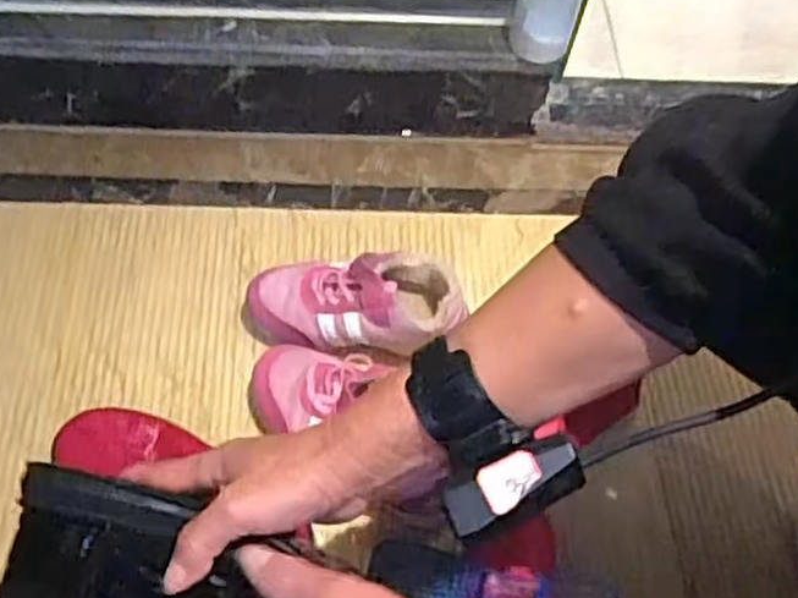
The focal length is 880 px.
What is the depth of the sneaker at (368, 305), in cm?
79.9
